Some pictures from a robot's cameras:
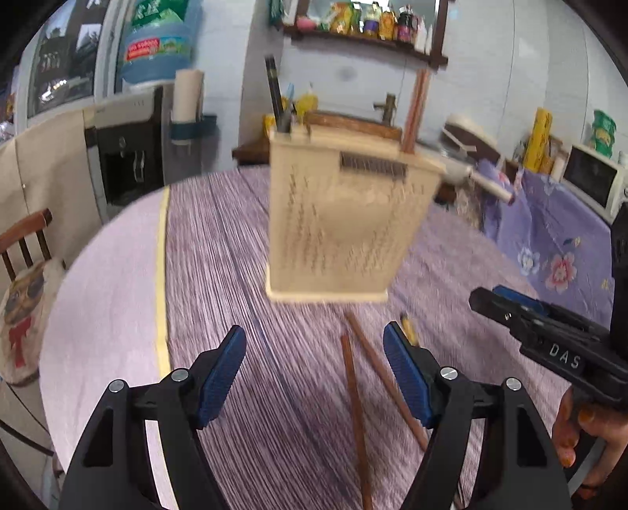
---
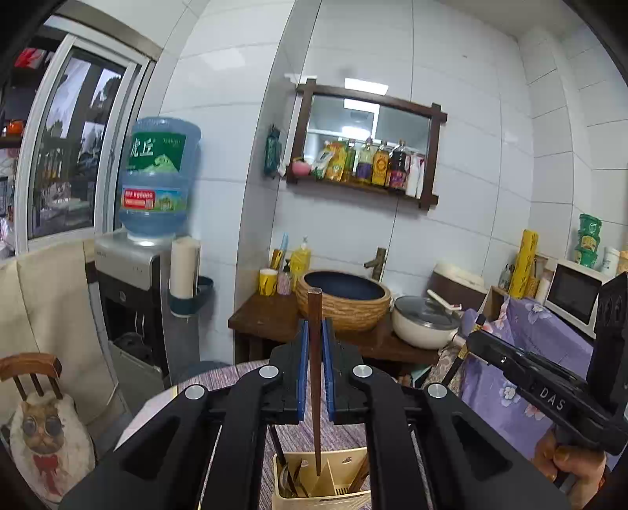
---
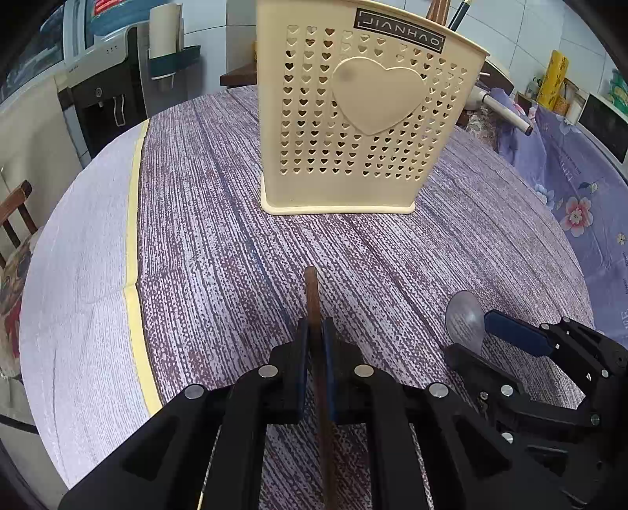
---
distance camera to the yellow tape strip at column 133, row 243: 15cm.
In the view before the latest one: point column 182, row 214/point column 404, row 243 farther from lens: Point column 404, row 243.
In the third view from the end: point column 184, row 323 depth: 20cm.
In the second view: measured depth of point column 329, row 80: 99cm.
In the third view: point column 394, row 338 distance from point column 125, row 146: 39cm.
